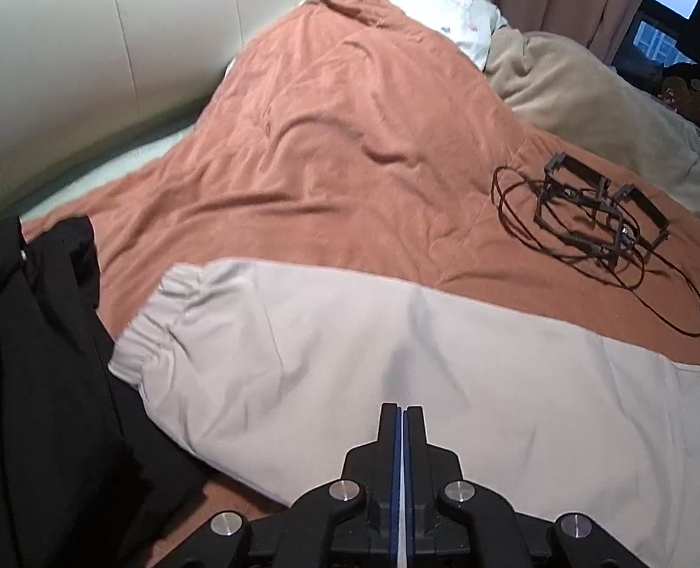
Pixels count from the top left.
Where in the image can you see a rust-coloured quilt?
(339,152)

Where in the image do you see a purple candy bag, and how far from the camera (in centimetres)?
not in this picture

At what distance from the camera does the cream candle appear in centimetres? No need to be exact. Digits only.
not in the image

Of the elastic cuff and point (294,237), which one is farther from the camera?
point (294,237)

